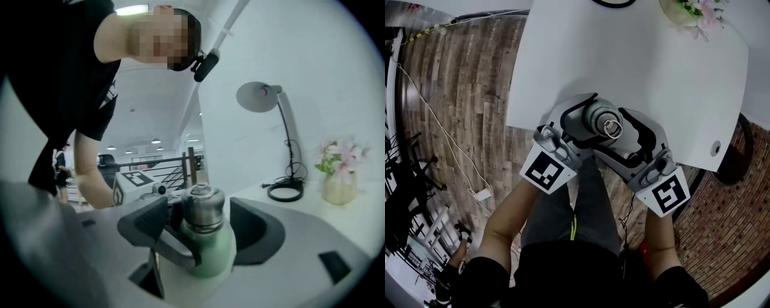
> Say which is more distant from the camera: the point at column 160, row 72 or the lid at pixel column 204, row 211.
Measured from the camera, the farther of the point at column 160, row 72 and the lid at pixel column 204, row 211 is the point at column 160, row 72.
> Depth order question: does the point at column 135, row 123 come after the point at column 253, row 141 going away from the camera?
Yes
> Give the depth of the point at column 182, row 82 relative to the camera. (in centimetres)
Seen from the camera, the point at column 182, row 82 lies at a depth of 204 cm.
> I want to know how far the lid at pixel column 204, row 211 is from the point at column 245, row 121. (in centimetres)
The distance of the lid at pixel column 204, row 211 from the point at column 245, row 121 is about 69 cm.
